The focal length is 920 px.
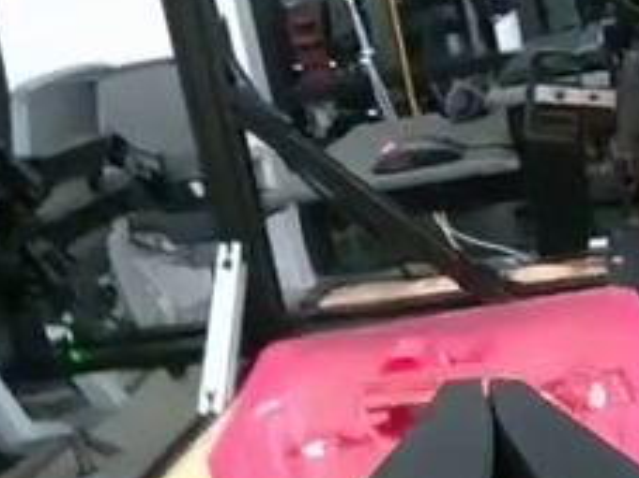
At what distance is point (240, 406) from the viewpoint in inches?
21.44

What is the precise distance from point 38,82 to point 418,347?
1408 mm

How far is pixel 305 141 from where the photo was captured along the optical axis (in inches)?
30.33

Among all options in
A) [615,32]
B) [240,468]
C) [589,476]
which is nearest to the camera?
[589,476]

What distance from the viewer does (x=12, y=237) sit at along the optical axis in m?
0.865

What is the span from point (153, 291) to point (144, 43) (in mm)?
1490

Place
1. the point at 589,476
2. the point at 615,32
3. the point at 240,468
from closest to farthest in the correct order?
1. the point at 589,476
2. the point at 240,468
3. the point at 615,32

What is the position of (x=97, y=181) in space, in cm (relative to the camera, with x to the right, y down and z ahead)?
(-21.9, -5.7, 94.1)

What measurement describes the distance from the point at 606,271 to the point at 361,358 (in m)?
0.267

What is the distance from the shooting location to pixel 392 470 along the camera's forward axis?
79mm

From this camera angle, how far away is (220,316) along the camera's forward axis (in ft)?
2.531

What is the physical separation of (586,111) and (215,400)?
369mm

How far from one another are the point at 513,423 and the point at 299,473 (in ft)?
1.235

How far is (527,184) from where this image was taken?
3.832ft

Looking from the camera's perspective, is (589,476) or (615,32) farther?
(615,32)

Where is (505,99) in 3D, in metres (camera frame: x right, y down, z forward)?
(0.240, -0.178, 1.157)

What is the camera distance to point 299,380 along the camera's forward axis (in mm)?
613

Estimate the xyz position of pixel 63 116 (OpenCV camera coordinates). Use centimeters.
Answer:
(-52.6, -25.4, 196.6)

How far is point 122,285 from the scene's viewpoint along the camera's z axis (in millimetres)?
2053

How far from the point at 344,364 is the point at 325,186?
0.630 feet

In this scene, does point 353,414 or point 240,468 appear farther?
point 353,414

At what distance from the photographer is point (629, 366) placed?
1.886 ft
